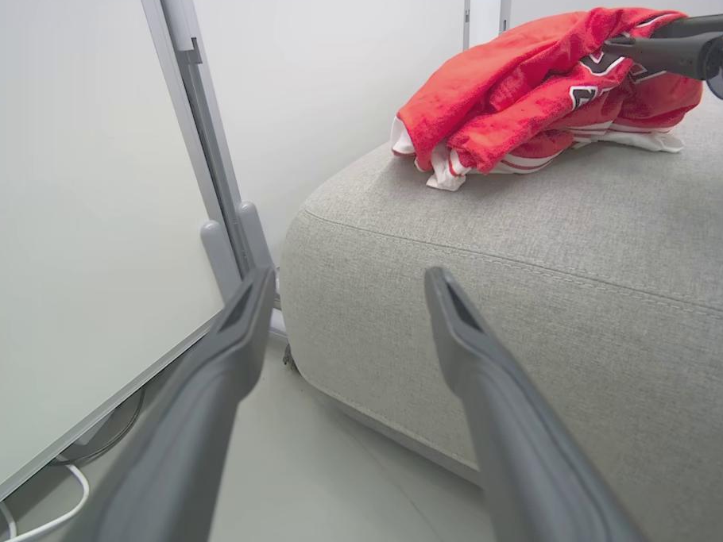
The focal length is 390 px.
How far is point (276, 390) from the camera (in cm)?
64.1
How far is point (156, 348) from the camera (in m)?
0.608
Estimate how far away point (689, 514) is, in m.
0.255
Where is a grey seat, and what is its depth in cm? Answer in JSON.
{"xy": [647, 255], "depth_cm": 25.6}
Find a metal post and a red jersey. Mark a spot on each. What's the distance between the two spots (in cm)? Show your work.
Metal post: at (202, 151), depth: about 60.8 cm
Red jersey: at (512, 96), depth: about 31.3 cm
Offset in the image plane: about 37.2 cm
Depth offset = 60.8 - 31.3 = 29.5 cm
Straight-line distance = sqrt(offset in the image plane^2 + depth offset^2) = sqrt(37.2^2 + 29.5^2) = 47.5 cm
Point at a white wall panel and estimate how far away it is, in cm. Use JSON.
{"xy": [13, 175], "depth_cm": 40.9}
